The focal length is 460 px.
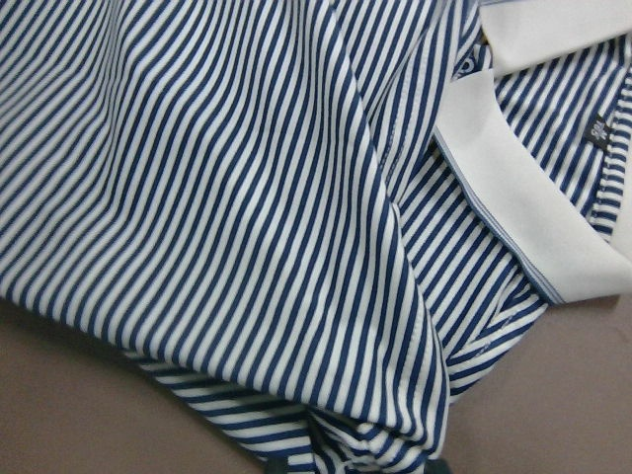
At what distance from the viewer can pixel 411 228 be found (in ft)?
0.719

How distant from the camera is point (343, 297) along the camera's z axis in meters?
0.194

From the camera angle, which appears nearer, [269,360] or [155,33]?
[269,360]

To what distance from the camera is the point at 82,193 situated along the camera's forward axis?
0.691 ft

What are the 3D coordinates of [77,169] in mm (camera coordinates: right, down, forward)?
(-112, -31, 214)

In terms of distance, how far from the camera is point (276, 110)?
0.719 ft

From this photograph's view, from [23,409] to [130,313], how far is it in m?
0.065

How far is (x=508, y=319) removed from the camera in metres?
0.206

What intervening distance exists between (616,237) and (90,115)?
0.844 ft

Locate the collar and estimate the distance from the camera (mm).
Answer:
[522,216], 211 mm

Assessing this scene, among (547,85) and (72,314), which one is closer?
(72,314)

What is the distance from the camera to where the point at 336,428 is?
0.586 ft

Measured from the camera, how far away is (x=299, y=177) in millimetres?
210

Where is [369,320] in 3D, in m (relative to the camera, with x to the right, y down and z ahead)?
(0.022, 0.035, 0.190)

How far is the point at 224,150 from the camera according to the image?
211 millimetres

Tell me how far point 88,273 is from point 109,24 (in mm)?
136

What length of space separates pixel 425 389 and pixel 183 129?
156 millimetres

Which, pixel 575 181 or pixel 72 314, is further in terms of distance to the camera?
pixel 575 181
